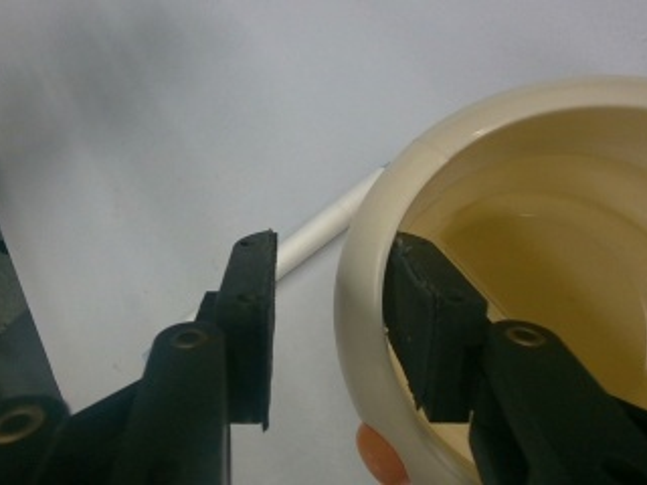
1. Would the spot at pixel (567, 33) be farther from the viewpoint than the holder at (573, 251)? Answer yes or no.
yes
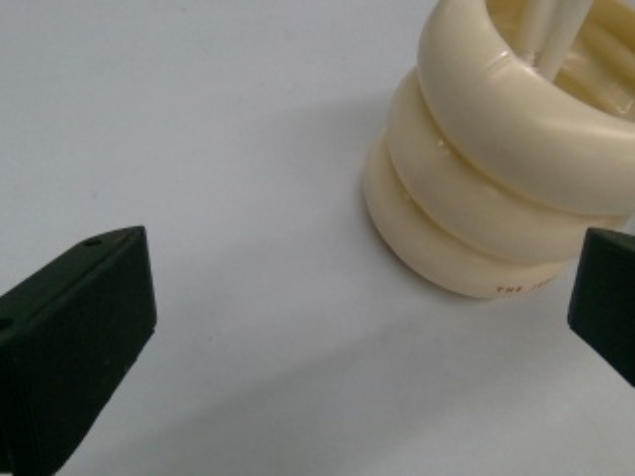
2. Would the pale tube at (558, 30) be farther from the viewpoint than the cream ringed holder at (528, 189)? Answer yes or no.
yes
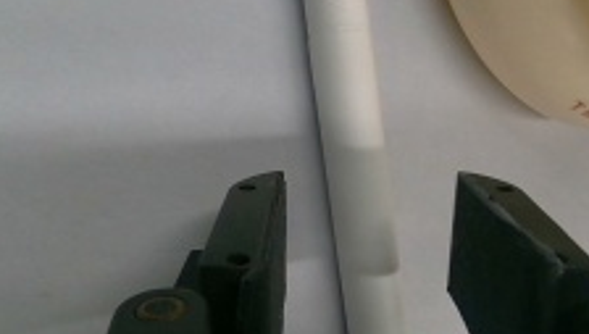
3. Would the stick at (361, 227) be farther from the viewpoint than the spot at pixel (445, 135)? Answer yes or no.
no
